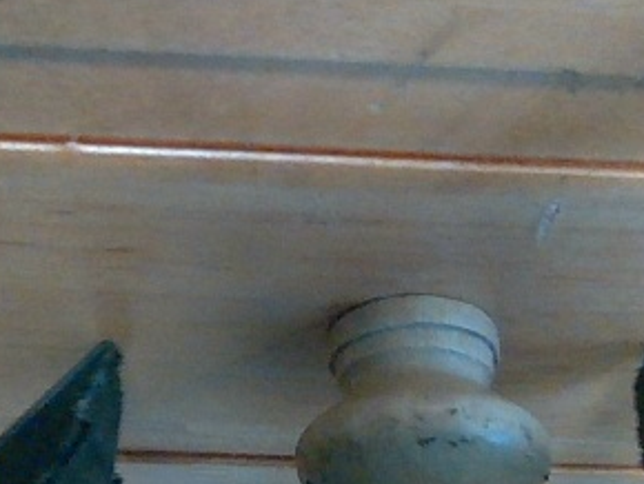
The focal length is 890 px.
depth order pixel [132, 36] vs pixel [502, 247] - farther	pixel [502, 247]
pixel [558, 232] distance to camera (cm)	8.2
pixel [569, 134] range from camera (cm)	7.4
